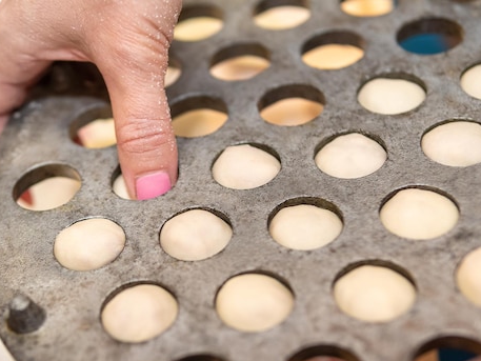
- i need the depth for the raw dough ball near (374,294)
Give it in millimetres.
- The z-distance from the camera to the raw dough ball near (374,294) is 308 millimetres.
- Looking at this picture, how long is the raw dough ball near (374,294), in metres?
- In the real world, the longest dimension of the raw dough ball near (374,294) is about 0.024 metres.
